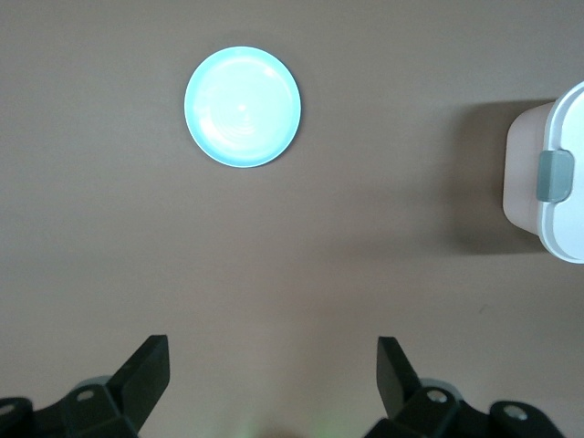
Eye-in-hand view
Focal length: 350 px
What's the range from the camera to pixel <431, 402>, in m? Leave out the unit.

0.101

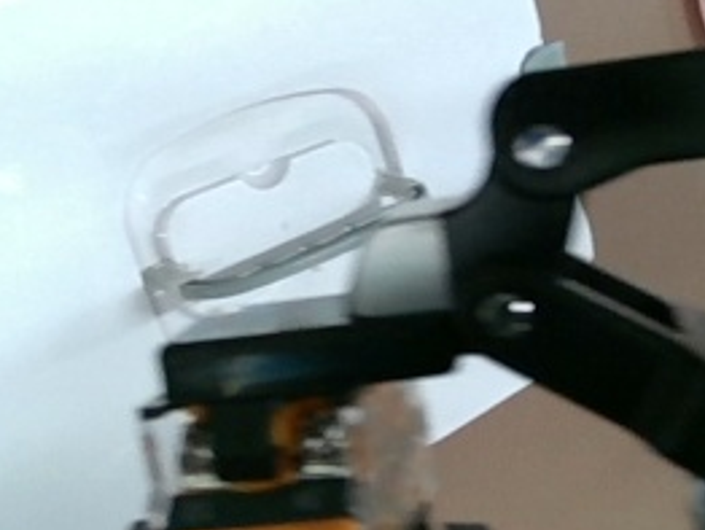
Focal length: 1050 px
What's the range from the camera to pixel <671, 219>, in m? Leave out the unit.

0.759

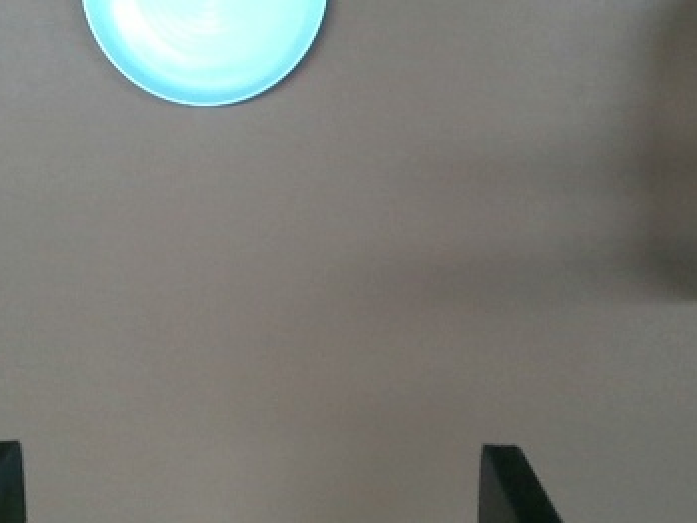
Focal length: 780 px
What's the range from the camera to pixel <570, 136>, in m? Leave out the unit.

0.616

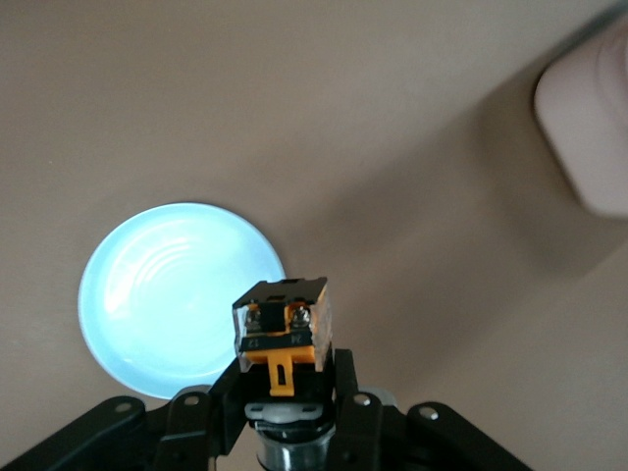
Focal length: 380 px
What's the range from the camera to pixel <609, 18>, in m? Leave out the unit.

0.457

